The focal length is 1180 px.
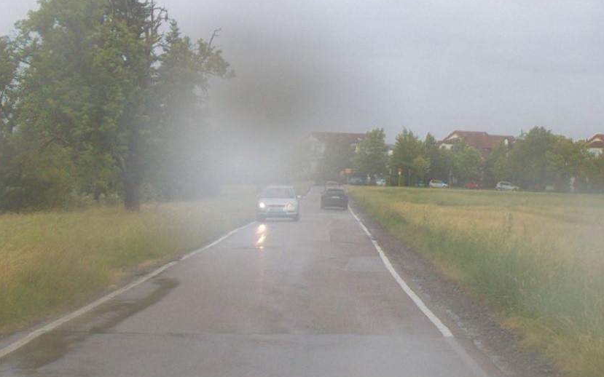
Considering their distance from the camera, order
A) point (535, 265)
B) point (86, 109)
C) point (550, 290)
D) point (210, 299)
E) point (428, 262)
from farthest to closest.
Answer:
point (86, 109), point (428, 262), point (210, 299), point (535, 265), point (550, 290)

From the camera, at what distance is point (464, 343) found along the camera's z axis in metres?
11.9

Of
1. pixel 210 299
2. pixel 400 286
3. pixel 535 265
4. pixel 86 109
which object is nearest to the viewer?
pixel 535 265

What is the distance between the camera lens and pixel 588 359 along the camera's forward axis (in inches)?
333

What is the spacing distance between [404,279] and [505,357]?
331 inches

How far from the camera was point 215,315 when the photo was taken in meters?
14.5

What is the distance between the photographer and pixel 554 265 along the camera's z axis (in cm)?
1419

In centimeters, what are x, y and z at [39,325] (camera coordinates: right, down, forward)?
(-295, 148, 1361)

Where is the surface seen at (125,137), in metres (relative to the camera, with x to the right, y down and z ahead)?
(-6.50, -1.78, 44.30)

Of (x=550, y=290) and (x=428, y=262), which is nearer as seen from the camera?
(x=550, y=290)

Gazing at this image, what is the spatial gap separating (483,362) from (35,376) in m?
3.98

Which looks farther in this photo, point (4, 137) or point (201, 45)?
point (4, 137)

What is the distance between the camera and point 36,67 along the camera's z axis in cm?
4738

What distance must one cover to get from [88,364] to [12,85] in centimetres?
4680

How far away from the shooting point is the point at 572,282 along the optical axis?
11.8m

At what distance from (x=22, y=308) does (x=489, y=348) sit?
5770 millimetres

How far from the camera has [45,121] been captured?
4359cm

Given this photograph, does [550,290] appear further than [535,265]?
No

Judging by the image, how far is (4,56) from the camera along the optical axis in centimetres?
5494

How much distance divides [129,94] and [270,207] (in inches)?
342

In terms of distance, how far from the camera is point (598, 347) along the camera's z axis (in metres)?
9.41

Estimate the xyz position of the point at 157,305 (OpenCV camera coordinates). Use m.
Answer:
(-1.91, 1.48, 15.80)

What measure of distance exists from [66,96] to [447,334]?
33455 mm
